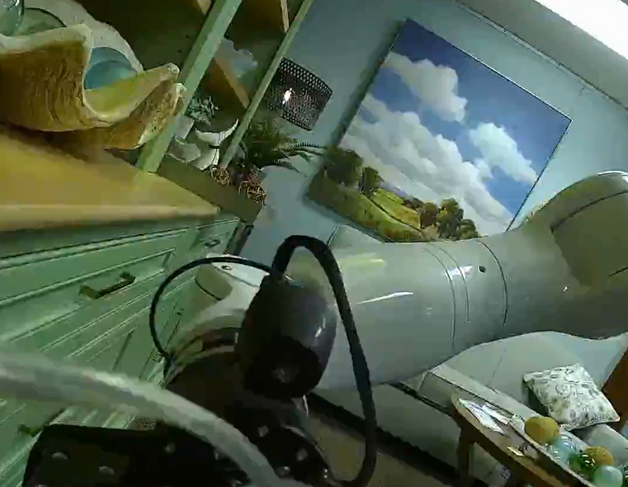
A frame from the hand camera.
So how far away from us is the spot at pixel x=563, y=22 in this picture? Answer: About 10.9 feet.
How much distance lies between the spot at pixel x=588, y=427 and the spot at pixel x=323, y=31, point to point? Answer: About 9.0 feet.
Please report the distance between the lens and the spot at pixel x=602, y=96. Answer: About 12.4 feet.
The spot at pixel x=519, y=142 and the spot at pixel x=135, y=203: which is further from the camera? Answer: The spot at pixel x=519, y=142.
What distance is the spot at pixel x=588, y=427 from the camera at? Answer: About 10.0 feet.
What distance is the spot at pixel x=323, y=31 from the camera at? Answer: About 11.7 feet.
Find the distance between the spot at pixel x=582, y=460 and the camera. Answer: About 6.4 feet.
